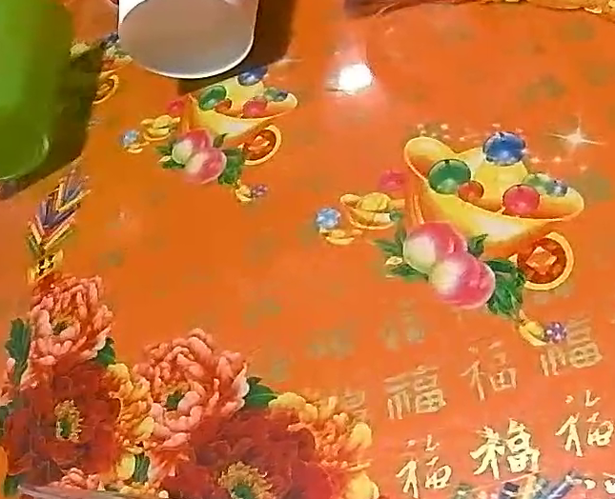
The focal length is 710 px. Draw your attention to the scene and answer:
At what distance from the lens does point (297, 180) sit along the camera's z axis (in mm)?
239

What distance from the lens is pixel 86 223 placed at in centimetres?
28.1

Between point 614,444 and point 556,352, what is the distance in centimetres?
2.8

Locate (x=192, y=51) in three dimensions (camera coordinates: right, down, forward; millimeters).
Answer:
(-43, -78, 269)

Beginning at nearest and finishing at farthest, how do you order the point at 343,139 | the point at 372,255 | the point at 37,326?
the point at 372,255, the point at 343,139, the point at 37,326

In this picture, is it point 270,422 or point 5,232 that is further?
point 5,232

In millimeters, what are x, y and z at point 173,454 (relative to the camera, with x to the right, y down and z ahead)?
(-40, 62, 205)

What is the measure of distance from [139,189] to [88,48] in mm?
129

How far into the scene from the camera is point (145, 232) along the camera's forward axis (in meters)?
0.26

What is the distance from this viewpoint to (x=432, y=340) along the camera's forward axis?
7.39 inches

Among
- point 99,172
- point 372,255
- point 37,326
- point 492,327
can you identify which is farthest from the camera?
point 99,172

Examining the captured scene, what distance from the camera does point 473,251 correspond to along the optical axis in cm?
19.6

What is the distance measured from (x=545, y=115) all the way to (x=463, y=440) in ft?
0.34

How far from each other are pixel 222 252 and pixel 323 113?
61mm

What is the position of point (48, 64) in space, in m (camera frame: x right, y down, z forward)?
(-0.115, -0.088, 0.303)

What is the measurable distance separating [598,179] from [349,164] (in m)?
0.08

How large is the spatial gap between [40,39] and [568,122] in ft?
0.75

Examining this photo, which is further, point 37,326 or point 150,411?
point 37,326

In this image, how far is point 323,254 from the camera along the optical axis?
0.22m

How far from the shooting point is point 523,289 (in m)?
0.18

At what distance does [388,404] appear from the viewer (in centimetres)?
18.4

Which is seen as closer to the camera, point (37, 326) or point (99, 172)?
point (37, 326)

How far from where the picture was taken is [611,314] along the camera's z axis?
16.9cm
